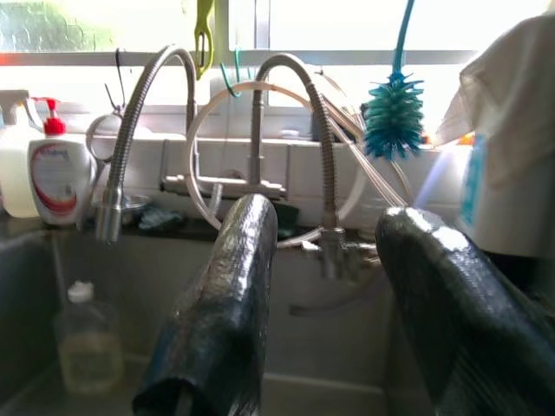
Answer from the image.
pixel (264, 189) camera range: 494 millimeters
viewer distance to pixel (74, 111): 550 millimeters
pixel (537, 62) depth estimate: 319 millimeters
pixel (326, 158) camera depth: 358 millimeters
